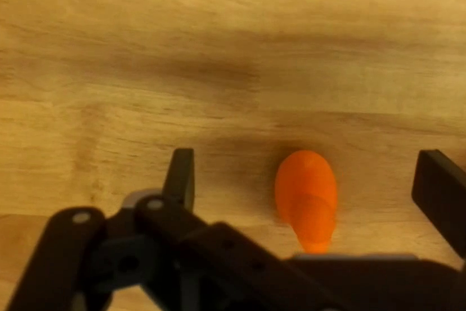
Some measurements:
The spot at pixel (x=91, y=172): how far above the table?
Its height is 0.000 metres.
